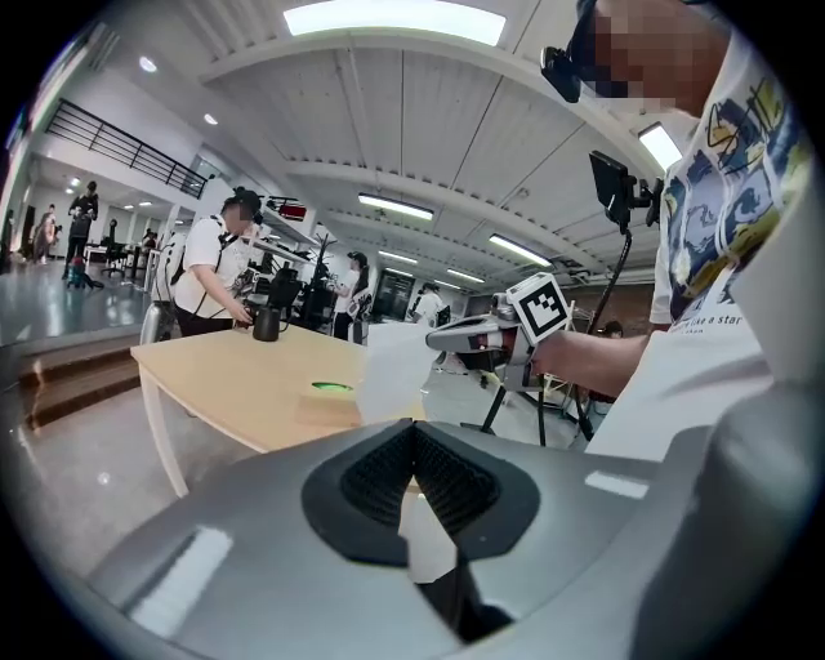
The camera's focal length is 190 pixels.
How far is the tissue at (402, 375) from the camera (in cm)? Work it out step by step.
Physical size ≈ 9.5 cm
Edge pixels: (364, 367), (426, 381)
Apparent size = √((426 - 364)² + (381 - 367)²) = 64 px
Depth = focal length · physical size / apparent size = 190 · 9.5 / 64 = 28.2 cm
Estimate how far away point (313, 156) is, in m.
2.066
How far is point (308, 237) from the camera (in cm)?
294.9
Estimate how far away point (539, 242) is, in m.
2.942
